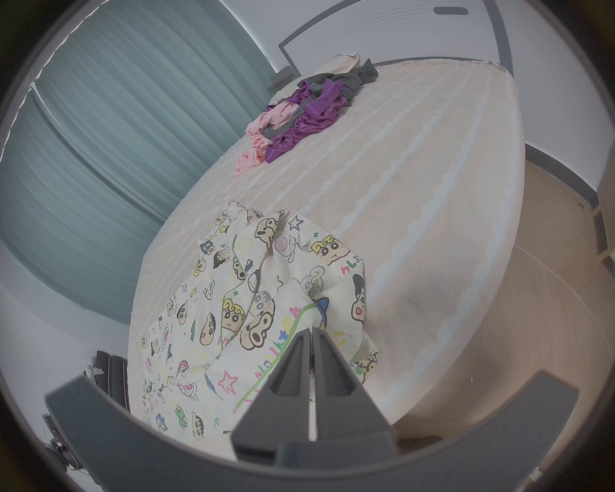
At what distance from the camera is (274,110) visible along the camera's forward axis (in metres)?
0.430

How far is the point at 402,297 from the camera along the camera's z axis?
5.08 inches

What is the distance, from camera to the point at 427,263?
0.429 feet

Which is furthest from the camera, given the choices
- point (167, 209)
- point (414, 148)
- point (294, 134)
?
point (167, 209)

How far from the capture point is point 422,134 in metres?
0.210

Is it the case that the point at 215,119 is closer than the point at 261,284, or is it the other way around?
the point at 261,284

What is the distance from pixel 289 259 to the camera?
0.700ft

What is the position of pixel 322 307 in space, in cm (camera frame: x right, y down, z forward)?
(1.1, 4.5, 11.8)

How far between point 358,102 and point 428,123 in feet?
0.940

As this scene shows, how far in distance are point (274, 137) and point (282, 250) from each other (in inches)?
15.49

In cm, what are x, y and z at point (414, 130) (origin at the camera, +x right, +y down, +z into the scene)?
(18.7, -20.2, 22.3)

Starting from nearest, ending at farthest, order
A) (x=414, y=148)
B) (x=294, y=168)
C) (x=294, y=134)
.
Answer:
(x=414, y=148), (x=294, y=168), (x=294, y=134)

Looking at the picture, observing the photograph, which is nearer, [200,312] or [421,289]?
[421,289]

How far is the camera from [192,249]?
16.27 inches

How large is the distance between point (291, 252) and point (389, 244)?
12.0 centimetres

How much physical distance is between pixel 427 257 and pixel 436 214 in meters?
0.052

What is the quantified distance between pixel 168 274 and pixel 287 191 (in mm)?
489

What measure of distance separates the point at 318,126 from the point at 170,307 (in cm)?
59.8

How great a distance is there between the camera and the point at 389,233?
0.164m

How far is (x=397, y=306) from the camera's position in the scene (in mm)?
128

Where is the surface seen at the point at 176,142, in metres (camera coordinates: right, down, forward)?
(-1.098, -0.865, 1.011)

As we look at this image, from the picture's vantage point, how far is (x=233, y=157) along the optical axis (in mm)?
753

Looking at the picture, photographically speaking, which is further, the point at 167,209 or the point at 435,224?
the point at 167,209
